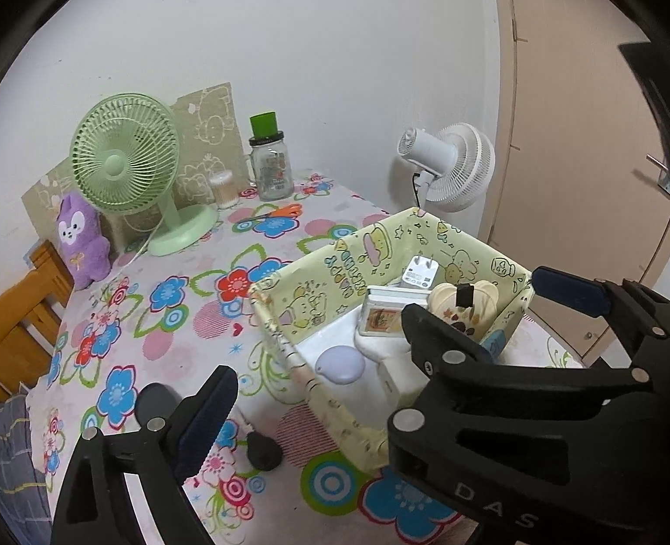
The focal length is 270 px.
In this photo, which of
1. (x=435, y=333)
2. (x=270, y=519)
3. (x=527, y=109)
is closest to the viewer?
(x=435, y=333)

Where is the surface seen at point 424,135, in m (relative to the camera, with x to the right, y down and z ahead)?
(0.234, -0.367, 0.620)

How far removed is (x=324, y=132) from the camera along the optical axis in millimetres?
653

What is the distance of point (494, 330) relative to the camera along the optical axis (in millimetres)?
151

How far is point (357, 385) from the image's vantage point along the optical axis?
0.225 m

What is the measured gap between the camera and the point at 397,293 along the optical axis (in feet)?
0.725

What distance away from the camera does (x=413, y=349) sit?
0.094 meters

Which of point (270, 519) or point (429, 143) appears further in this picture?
point (429, 143)

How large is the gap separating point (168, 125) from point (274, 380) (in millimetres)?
386

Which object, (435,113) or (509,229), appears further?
(509,229)

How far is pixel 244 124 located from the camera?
54.2cm

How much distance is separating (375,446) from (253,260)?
1.102 feet

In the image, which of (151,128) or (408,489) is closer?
(408,489)

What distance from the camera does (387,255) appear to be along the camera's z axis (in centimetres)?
27.2

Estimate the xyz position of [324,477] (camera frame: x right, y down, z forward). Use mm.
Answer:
(-9, 162, 169)

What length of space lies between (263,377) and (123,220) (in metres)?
0.553

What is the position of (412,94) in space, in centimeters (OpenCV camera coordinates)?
(24.1, -57.1, 69.3)

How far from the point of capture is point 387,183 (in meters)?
0.853

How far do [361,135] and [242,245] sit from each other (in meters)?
0.504

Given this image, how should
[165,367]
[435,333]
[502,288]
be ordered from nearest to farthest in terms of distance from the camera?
[435,333], [502,288], [165,367]

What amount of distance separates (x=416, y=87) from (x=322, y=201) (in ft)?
1.838

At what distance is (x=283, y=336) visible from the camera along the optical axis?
162 millimetres

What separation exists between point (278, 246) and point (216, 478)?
332mm
